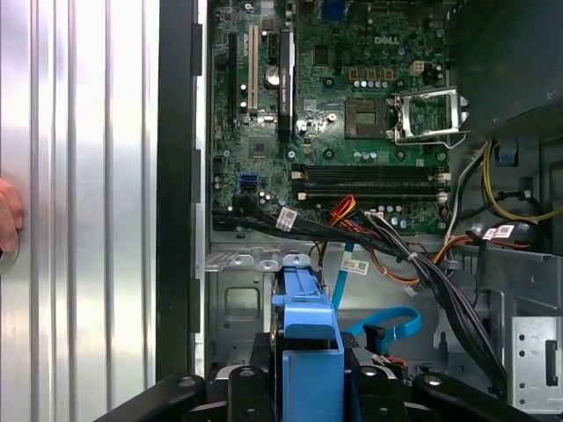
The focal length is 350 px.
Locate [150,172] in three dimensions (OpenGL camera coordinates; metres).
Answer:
(-0.139, 0.045, -0.376)

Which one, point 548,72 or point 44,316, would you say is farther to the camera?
point 44,316

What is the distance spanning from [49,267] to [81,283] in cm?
3.8

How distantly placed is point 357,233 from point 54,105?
1.131ft

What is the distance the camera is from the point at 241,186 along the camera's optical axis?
35.4 cm

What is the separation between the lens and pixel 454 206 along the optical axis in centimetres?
35.9

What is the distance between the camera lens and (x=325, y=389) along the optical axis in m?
0.112

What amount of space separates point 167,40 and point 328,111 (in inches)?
7.83

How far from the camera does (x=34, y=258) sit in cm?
37.1

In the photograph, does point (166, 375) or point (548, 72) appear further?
point (548, 72)

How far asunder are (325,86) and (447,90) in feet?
0.397

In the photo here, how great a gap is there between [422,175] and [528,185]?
0.125 m

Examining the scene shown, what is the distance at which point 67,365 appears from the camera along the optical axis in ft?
1.209

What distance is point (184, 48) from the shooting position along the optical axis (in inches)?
7.93

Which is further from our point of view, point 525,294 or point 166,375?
point 525,294

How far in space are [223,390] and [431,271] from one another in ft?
0.780

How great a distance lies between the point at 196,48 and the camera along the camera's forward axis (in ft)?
0.677

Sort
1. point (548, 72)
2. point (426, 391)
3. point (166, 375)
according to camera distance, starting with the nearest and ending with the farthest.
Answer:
1. point (426, 391)
2. point (166, 375)
3. point (548, 72)

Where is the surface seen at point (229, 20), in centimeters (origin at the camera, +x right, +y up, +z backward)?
(-5.3, 20.3, -36.3)

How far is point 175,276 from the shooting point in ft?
0.655

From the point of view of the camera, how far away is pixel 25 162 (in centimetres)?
37.1

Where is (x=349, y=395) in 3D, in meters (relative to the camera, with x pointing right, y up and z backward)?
(0.022, -0.058, -0.111)

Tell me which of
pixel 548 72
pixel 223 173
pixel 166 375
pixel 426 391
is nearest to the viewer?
pixel 426 391
